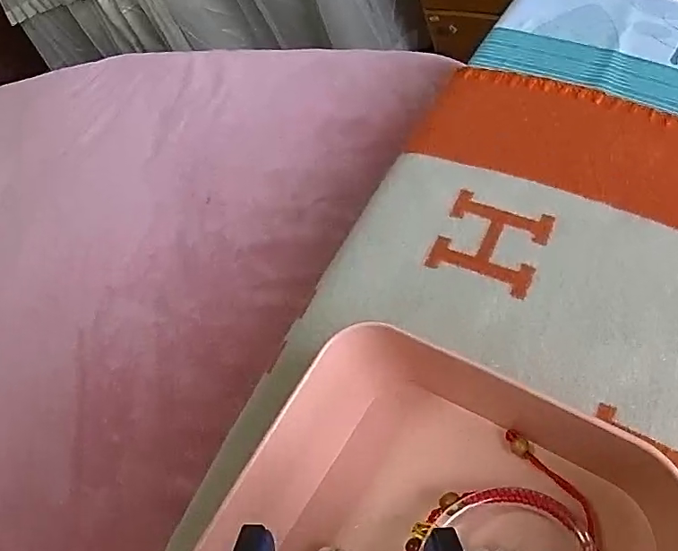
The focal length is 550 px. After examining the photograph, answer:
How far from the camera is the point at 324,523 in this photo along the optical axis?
0.177 m

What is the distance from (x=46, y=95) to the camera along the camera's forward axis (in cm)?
94.0

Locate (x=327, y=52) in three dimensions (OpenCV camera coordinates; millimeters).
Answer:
(-13, -249, 573)

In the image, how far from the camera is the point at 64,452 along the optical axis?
1.402 ft

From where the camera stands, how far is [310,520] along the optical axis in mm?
179

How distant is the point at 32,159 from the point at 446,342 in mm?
822

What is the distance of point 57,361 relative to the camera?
497 millimetres

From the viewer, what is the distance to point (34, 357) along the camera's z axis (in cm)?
51.8

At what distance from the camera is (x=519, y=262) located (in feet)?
0.736

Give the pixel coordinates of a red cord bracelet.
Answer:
(538,504)

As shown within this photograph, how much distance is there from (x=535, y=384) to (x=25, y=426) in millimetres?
486

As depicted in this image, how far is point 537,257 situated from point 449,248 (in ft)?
0.129

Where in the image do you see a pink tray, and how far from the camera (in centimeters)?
(314, 379), 17.2 centimeters

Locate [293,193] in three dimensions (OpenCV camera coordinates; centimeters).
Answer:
(-3.8, -7.1, 46.3)

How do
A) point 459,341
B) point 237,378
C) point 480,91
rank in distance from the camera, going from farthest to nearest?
point 237,378, point 480,91, point 459,341

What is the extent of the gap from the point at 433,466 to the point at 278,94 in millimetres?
474

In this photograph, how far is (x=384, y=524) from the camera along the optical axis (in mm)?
171

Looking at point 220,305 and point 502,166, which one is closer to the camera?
point 502,166

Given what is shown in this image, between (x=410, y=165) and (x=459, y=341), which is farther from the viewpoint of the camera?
(x=410, y=165)
